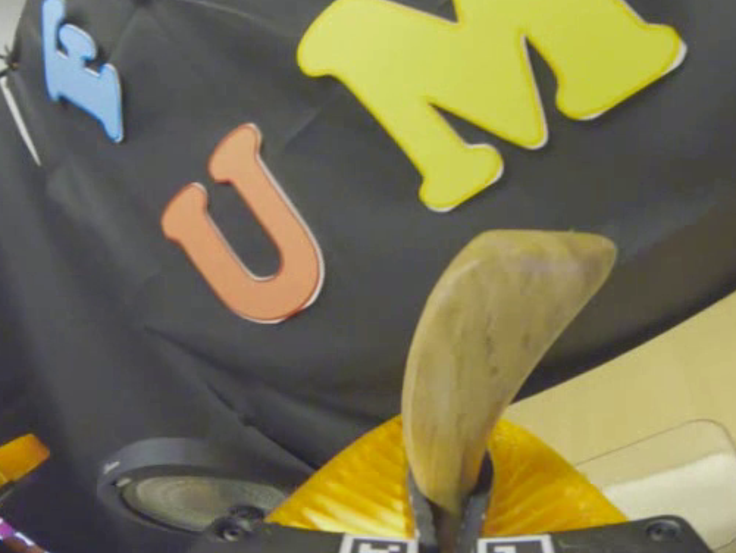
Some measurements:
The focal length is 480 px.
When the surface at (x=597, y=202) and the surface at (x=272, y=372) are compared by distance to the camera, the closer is the surface at (x=597, y=202).
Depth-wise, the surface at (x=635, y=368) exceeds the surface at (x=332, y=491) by 50 centimetres.
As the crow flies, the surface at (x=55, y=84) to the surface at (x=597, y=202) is 107 centimetres.
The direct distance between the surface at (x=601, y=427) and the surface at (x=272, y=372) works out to 61 centimetres.
